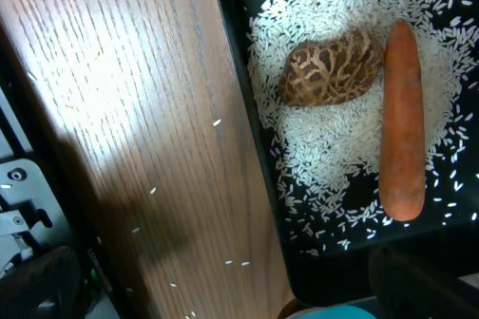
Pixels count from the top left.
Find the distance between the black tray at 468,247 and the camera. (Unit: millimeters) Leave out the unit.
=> 239
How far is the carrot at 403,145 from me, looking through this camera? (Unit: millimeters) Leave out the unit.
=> 194
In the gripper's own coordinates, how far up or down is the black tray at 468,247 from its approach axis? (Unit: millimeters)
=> down by 100
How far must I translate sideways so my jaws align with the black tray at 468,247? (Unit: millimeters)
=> right by 191
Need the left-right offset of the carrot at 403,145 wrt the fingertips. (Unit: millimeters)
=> right by 114
